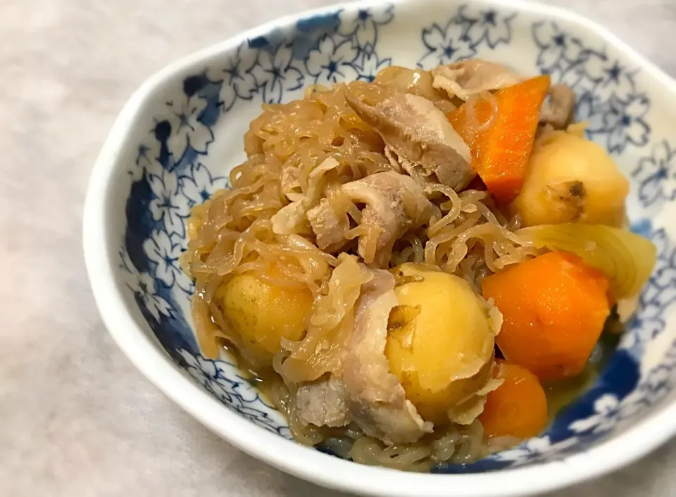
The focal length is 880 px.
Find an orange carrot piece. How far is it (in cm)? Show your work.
Position in the image: (549, 312)
Opposite edges: (543, 255), (556, 379)
Apparent span = sqrt((556 - 543)^2 + (379 - 255)^2) = 125 px
Actual span: about 3.5 cm
Distance = focal length * actual span / apparent span = 880 * 3.5 / 125 = 24.6 cm
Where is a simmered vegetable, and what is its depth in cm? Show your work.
Position in the image: (439, 340)
Opposite edges: (430, 267), (447, 422)
Apparent span = sqrt((447 - 430)^2 + (422 - 267)^2) = 156 px
Actual span: about 4.1 cm
Distance = focal length * actual span / apparent span = 880 * 4.1 / 156 = 23.1 cm
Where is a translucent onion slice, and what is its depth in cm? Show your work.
Position in the image: (601, 251)
Opposite edges: (522, 229), (651, 271)
Apparent span = sqrt((651 - 522)^2 + (271 - 229)^2) = 136 px
Actual span: about 4.0 cm
Distance = focal length * actual span / apparent span = 880 * 4.0 / 136 = 25.9 cm
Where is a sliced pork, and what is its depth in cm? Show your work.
Position in the image: (374, 371)
Opposite edges: (374, 271), (388, 443)
Apparent span = sqrt((388 - 374)^2 + (443 - 271)^2) = 173 px
Actual span: about 4.5 cm
Distance = focal length * actual span / apparent span = 880 * 4.5 / 173 = 22.9 cm
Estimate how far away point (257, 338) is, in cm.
25.1
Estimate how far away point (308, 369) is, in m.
0.239
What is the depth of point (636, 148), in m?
0.290
